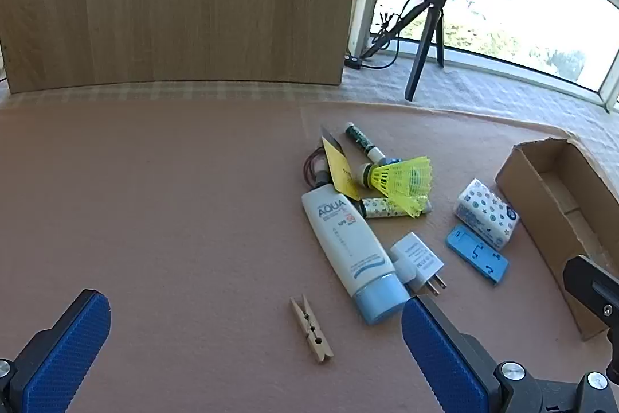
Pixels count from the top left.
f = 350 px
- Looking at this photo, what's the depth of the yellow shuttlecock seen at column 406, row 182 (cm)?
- approximately 34.1 cm
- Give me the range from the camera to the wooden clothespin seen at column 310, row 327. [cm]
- approximately 26.8 cm
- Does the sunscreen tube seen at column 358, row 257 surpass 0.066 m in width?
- no
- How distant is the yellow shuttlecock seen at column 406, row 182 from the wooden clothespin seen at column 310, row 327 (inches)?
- approximately 7.0 in
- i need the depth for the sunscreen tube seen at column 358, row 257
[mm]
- approximately 288 mm
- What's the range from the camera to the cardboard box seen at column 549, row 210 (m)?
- approximately 0.304 m
